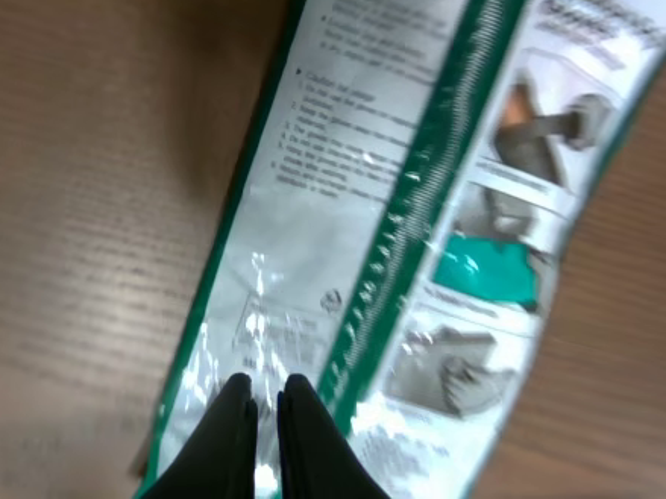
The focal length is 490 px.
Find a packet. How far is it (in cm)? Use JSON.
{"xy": [466, 61], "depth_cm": 16.3}
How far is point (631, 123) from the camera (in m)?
0.189
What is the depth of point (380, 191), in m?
0.174
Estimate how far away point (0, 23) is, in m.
0.161
